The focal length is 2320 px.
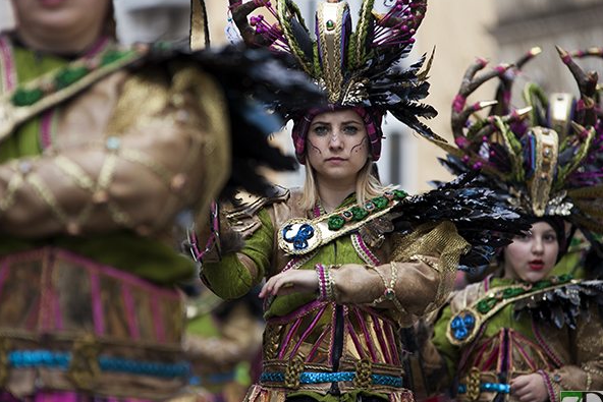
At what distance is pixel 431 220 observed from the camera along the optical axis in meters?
10.2

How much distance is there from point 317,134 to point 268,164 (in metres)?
2.89

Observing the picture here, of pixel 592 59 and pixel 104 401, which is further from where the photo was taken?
pixel 592 59

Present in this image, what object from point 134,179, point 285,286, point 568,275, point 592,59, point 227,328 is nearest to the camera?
point 134,179

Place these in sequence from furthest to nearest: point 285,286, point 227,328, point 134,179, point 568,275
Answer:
point 227,328 > point 568,275 > point 285,286 > point 134,179

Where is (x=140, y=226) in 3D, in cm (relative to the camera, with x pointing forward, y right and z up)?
(665, -46, -7)

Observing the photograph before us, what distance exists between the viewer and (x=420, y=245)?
9.96 meters

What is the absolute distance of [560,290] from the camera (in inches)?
491

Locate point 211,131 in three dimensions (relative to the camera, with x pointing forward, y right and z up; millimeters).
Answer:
(6835, -265, 204)

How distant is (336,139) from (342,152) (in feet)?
0.20

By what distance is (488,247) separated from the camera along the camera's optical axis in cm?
1051

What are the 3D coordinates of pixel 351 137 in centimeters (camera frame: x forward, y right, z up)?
(1012, 22, 28)

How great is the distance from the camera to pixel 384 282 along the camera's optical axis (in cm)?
936

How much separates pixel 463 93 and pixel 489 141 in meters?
0.42

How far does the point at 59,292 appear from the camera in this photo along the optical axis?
21.8 feet

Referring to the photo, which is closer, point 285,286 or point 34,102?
point 34,102

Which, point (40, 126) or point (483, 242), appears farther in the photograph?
point (483, 242)

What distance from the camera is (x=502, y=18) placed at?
45.8m

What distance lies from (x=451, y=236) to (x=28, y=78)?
3609 mm

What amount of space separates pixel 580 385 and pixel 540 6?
33.0 m

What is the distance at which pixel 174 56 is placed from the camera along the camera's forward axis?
6.88 metres

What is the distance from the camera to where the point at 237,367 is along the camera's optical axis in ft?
79.6

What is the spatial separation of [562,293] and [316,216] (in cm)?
264
